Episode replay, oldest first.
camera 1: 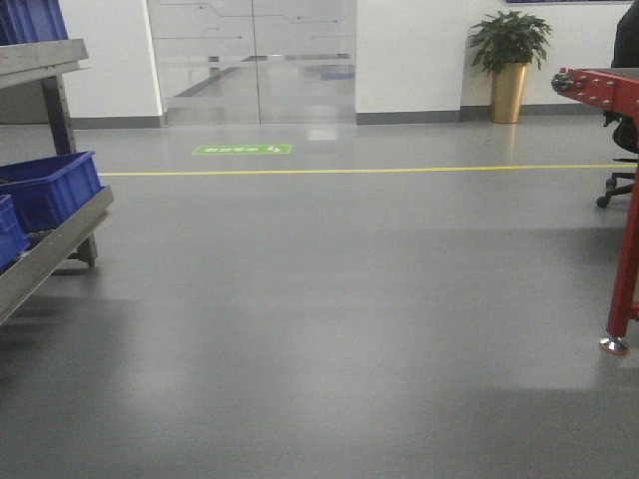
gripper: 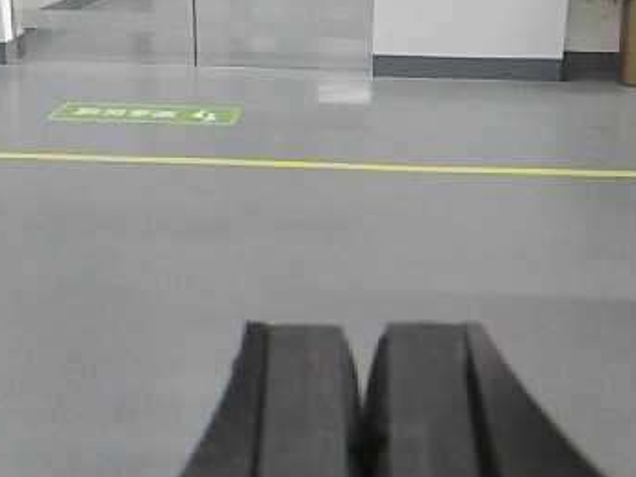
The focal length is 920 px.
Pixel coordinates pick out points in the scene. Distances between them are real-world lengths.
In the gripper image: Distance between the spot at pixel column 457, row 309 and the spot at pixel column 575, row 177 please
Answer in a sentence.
distance from the spot at pixel column 457, row 309 to the spot at pixel column 575, row 177 is roughly 1.09 m
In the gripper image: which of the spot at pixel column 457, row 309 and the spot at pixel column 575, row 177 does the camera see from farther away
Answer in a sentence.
Between the spot at pixel column 457, row 309 and the spot at pixel column 575, row 177, the more distant from the lens is the spot at pixel column 575, row 177.
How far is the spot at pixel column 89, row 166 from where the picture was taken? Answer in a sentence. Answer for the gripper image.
Along the camera's viewing axis, the spot at pixel column 89, row 166 is 3.15 m out.
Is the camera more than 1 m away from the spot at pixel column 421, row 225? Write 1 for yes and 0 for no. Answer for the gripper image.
1
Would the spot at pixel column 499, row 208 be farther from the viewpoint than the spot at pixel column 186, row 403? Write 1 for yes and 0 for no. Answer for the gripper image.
1
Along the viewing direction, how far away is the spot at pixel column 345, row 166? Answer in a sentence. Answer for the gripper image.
The range from the camera to the spot at pixel column 345, row 166 is 3.14 m.
